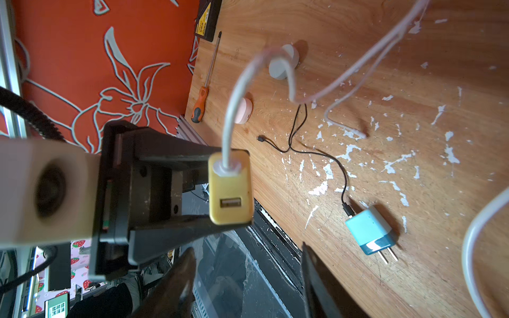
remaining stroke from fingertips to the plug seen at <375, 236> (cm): 10
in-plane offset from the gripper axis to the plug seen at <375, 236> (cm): 16 right / 10 down
